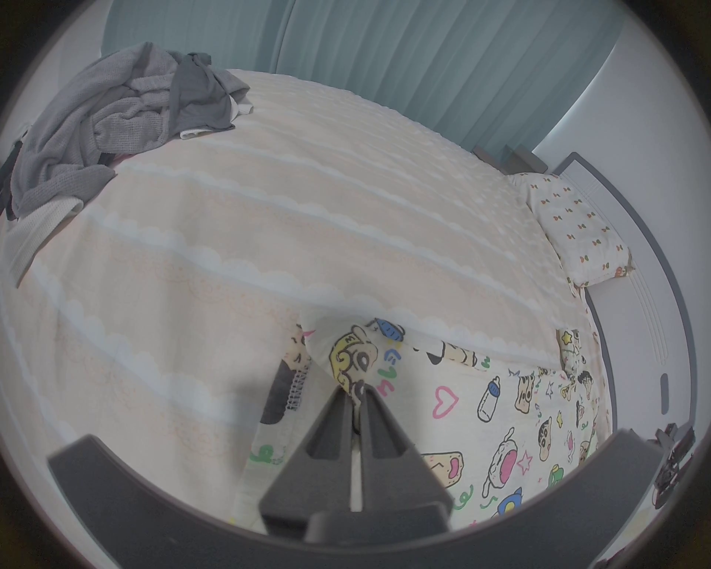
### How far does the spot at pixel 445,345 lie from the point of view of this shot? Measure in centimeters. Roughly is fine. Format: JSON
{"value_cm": 13}

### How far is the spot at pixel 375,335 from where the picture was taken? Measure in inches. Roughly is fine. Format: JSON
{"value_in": 4}

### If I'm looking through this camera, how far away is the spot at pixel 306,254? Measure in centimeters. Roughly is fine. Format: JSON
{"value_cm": 13}

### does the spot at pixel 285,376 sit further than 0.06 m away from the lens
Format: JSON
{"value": true}

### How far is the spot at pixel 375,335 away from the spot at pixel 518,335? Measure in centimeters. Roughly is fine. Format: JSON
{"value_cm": 19}

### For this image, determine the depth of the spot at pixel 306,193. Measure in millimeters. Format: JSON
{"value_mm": 168}

